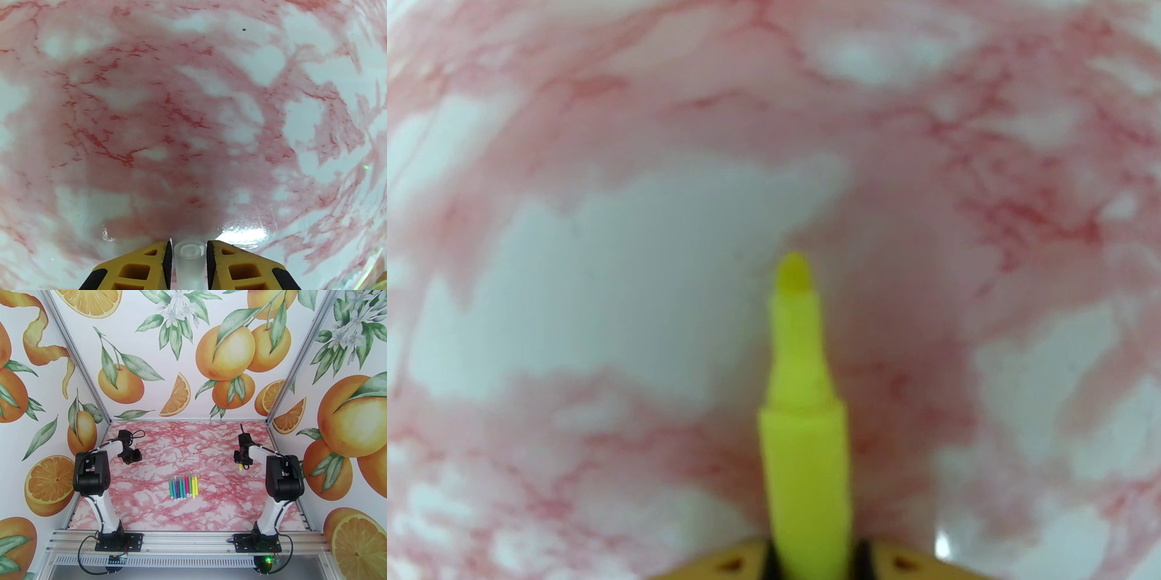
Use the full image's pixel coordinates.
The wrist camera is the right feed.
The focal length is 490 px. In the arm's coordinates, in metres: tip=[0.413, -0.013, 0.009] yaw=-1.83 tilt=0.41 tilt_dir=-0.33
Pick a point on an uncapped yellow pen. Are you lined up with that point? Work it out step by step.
Uncapped yellow pen: pixel (803, 455)
Spot straight below the gripper: (832, 564)
Gap right in the image ≈ -0.005 m
Gap up in the image ≈ 0.029 m
Image right, in the arm's axes = (cos(yaw), sin(yaw)) = (cos(-1.83), sin(-1.83)) = (-0.256, -0.967)
Image up, in the arm's axes = (-sin(yaw), cos(yaw)) = (0.967, -0.256)
Move = gap right · image right + gap up · image up = -0.005 · (-0.256, -0.967) + 0.029 · (0.967, -0.256) = (0.029, -0.003) m
Goal = tip + move = (0.413, -0.013) + (0.029, -0.003) = (0.442, -0.016) m
Length of the move = √(0.029² + (-0.003)²) = 0.029 m
Lined up (within 0.02 m)? 0.029 ≥ 0.02, so no
